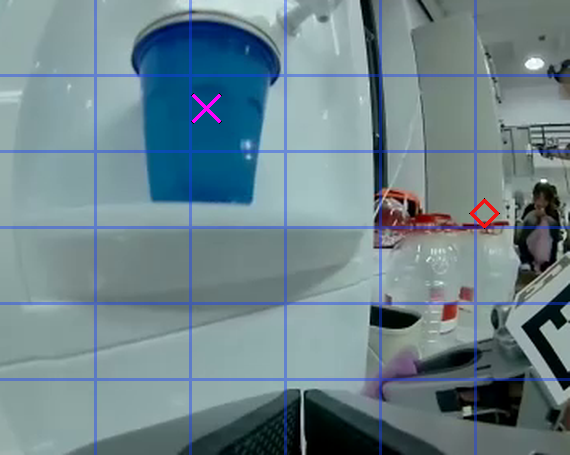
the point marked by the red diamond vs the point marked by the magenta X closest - the point marked by the magenta X
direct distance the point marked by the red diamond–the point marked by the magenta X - 140.5 cm
